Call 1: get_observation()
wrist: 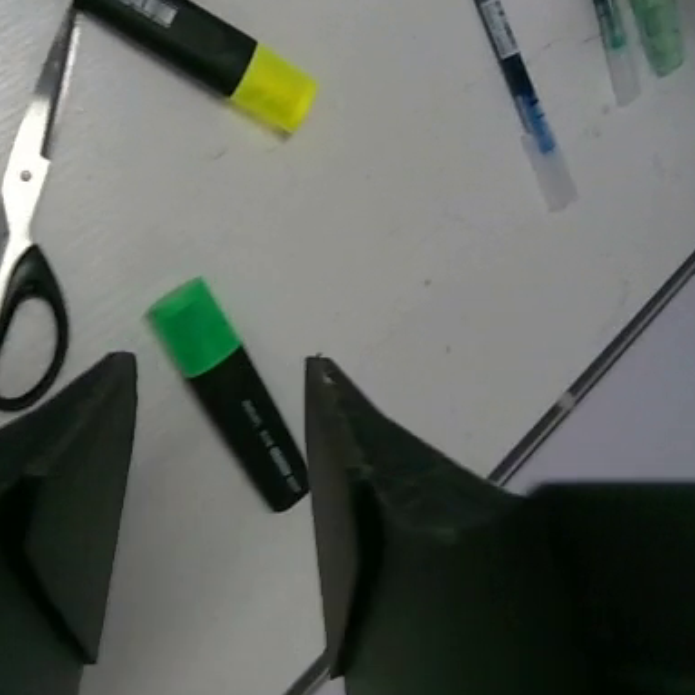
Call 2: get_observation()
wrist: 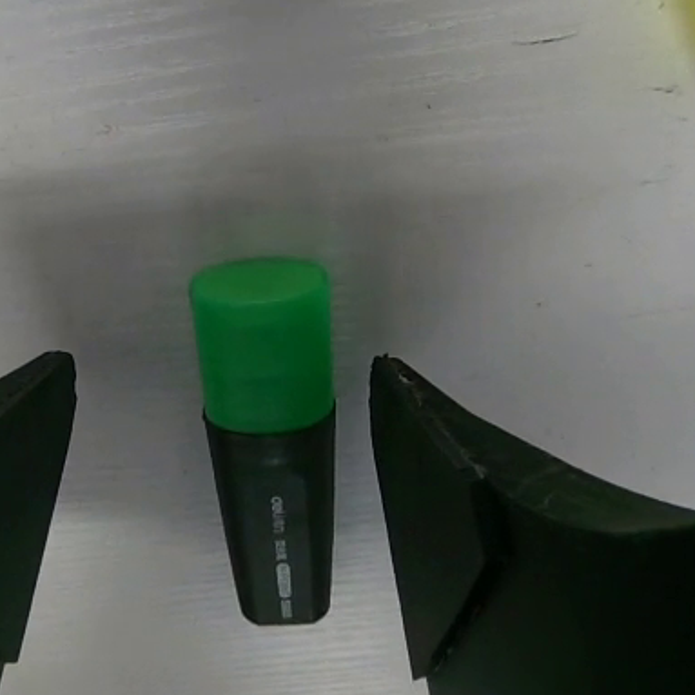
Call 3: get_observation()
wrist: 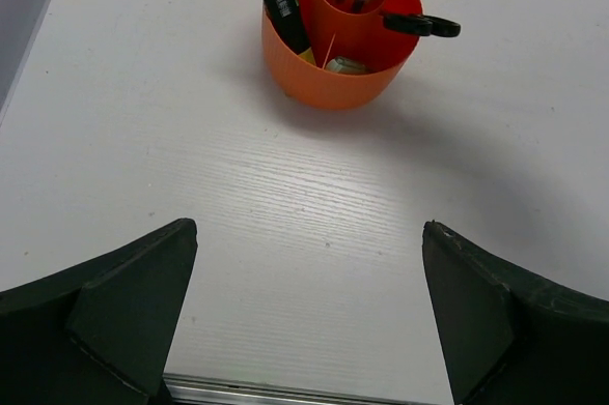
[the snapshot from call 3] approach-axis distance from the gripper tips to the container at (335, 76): 20.6 centimetres
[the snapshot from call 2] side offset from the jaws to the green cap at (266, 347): 0.9 centimetres to the right
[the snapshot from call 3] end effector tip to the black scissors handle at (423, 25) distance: 24.7 centimetres
